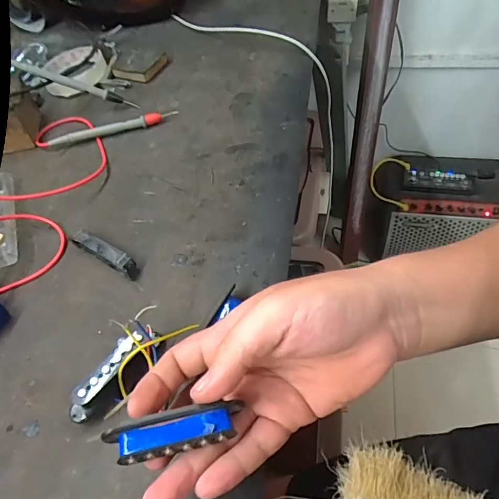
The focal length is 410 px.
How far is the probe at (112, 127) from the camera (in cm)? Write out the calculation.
Endpoints: (46, 145), (178, 113)
Real size ≈ 15.6 cm
Size in the image = √((178 - 46)² + (145 - 113)²) = 136 px
Distance from the camera = focal length · real size / size in the image = 410 · 15.6 / 136 = 47.0 cm
